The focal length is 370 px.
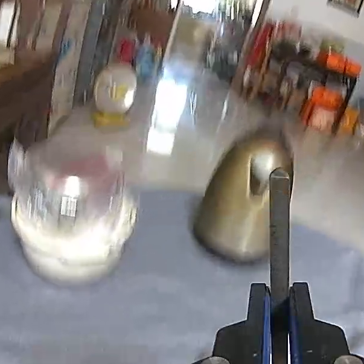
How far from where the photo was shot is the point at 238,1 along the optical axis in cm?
419.9

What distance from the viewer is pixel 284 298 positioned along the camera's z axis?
0.341 feet

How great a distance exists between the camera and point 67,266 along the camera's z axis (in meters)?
0.483

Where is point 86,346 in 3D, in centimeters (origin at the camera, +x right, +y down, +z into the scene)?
(-12.6, 19.6, 41.5)

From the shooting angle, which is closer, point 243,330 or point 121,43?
point 243,330

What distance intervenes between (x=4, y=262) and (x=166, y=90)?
11.583 feet

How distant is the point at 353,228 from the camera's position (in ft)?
6.982

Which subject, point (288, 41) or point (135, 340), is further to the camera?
point (288, 41)

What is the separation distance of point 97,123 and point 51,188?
2.297 m

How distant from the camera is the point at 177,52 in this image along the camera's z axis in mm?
4527

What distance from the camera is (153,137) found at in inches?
105.78

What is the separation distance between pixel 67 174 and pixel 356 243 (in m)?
1.929

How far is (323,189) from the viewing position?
2.562 m

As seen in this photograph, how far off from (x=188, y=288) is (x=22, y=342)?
0.865 ft

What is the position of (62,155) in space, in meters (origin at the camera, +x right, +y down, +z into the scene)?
(-0.166, -0.036, 0.492)

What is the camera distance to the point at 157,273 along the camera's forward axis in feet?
1.844

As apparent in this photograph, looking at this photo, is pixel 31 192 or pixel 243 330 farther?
pixel 31 192

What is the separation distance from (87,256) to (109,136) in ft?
6.937

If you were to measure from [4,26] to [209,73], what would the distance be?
3.583 m

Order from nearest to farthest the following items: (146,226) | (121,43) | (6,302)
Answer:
(6,302) → (146,226) → (121,43)

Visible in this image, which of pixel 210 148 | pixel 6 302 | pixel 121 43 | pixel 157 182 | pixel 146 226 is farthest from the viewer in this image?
pixel 121 43

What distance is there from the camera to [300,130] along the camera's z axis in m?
3.806

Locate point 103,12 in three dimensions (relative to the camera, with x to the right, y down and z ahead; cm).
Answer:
(-64.8, -126.6, 258.2)
